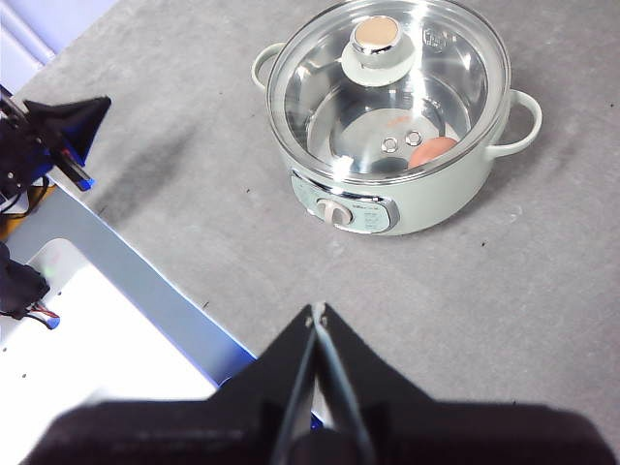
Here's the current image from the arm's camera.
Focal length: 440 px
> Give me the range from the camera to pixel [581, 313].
44.0 cm.
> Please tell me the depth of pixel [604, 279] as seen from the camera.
44.8 cm.
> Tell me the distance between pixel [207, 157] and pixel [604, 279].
49.8 cm.
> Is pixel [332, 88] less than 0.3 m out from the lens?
No.
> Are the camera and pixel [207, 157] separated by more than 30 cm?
Yes.
